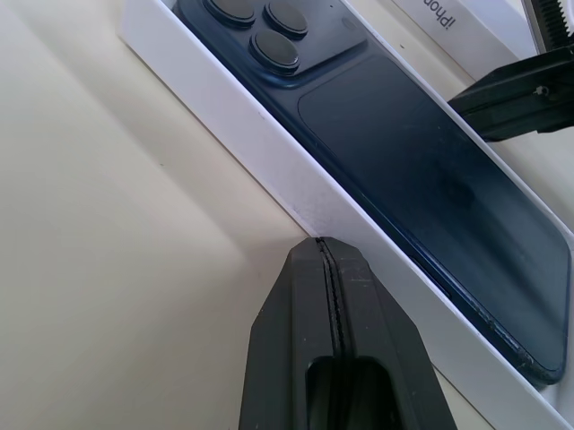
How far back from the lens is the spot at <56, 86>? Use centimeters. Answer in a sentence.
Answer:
The distance from the camera to the spot at <56, 86> comes out to 10 centimetres.
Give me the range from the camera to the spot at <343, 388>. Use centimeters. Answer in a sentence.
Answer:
Along the camera's viewing axis, the spot at <343, 388> is 6 centimetres out.
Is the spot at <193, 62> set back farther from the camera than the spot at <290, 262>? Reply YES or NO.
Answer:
YES
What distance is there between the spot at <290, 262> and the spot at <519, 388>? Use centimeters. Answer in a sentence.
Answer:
From the spot at <290, 262> to the spot at <519, 388> it is 7 centimetres.
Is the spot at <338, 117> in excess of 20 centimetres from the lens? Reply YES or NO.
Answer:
NO
